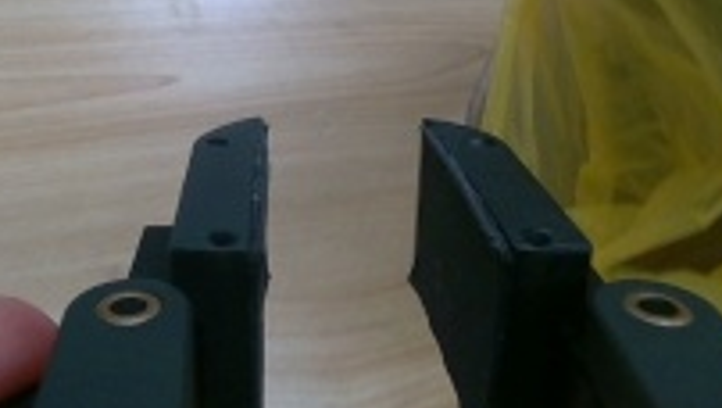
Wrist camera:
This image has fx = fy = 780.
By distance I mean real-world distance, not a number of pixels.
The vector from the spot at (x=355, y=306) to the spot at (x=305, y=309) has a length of 1.2 centimeters.
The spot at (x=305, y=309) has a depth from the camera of 18.0 centimeters.
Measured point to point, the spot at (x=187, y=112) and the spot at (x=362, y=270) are 6.4 centimeters apart.
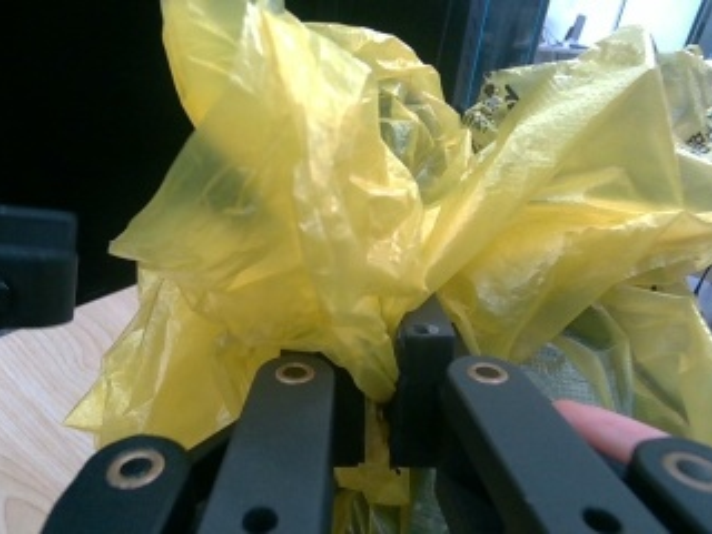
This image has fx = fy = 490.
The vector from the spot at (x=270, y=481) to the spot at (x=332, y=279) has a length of 3.2 centimeters.
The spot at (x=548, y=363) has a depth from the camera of 9.9 centimeters.
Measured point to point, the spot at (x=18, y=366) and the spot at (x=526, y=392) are 43.7 centimeters apart.
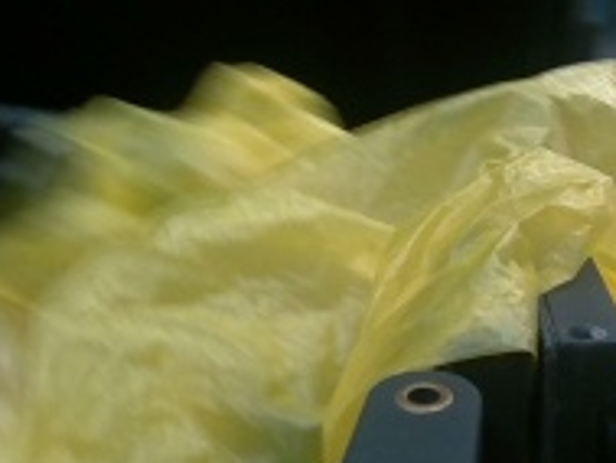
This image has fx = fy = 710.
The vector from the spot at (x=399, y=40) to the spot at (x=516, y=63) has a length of 25.6 centimeters.
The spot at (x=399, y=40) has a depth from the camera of 150.9 centimeters.
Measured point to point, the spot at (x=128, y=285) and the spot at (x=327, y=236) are 3.5 centimeters apart.
